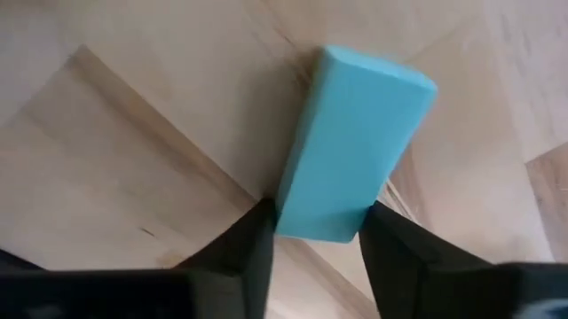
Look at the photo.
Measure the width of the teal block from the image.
29 mm

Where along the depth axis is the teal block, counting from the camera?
71 mm

